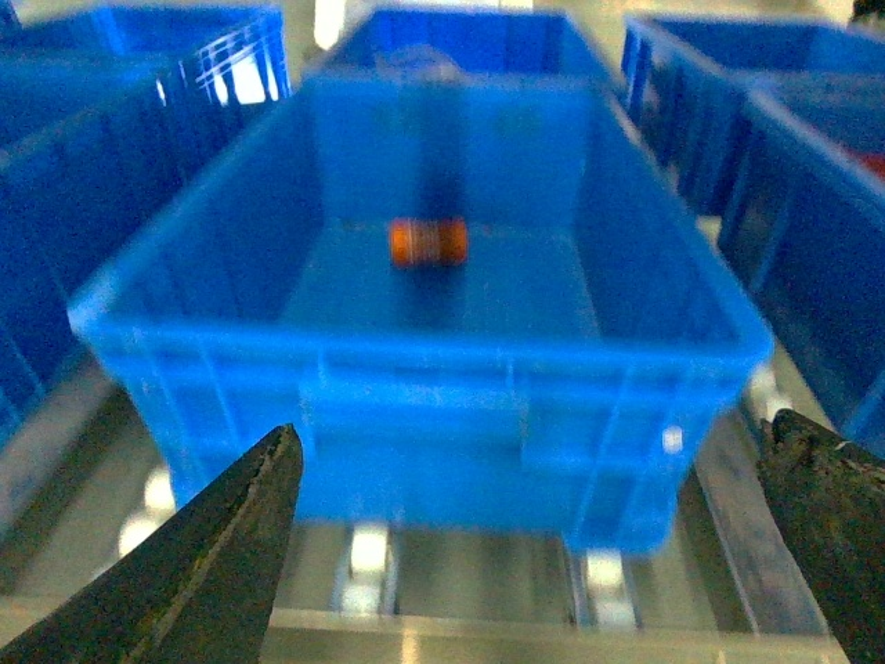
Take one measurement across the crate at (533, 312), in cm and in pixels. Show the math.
True size ≈ 33.0 cm
Opposite edges: (106, 267), (769, 338)
Apparent size = √((769 − 106)² + (338 − 267)²) = 667 px
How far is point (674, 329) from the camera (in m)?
0.333
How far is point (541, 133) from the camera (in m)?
0.596
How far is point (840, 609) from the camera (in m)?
0.073
